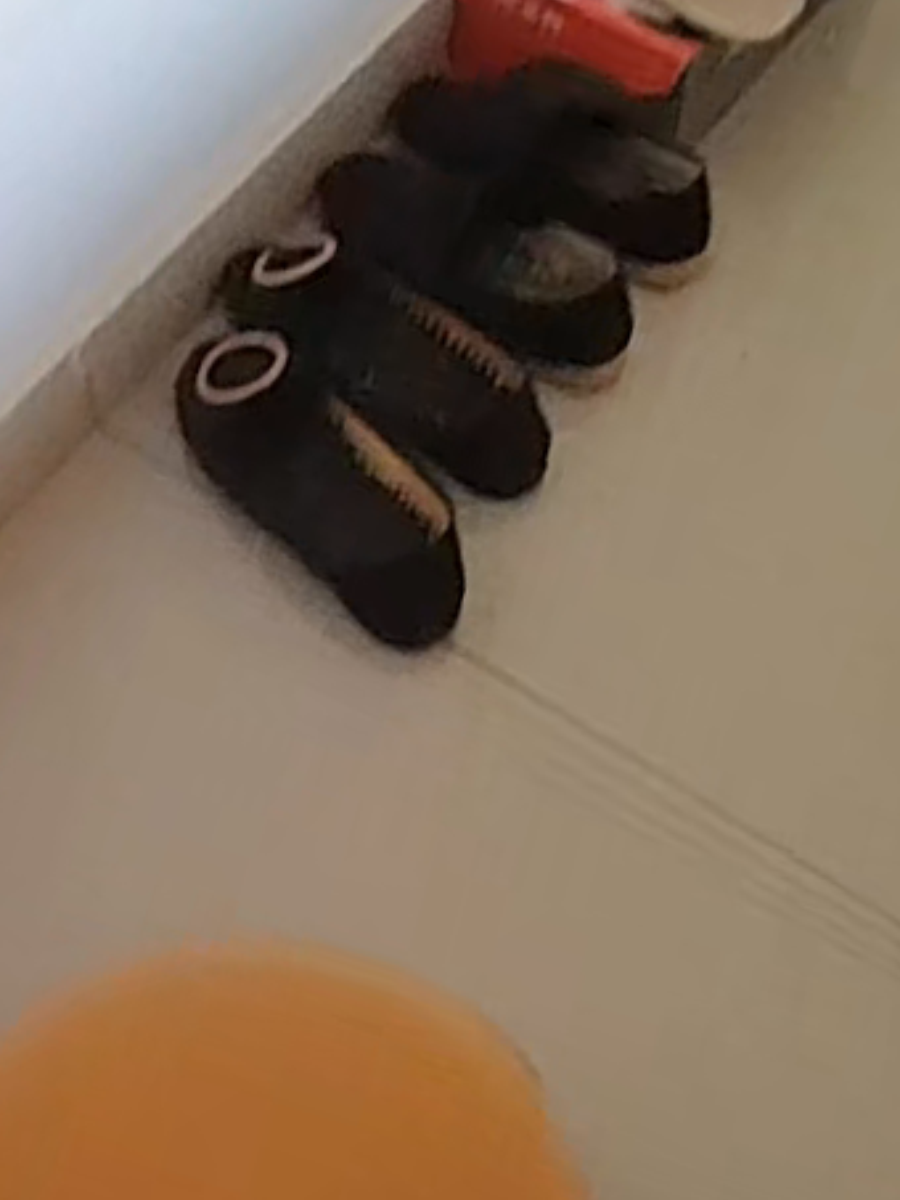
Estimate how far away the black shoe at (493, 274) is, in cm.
106.6
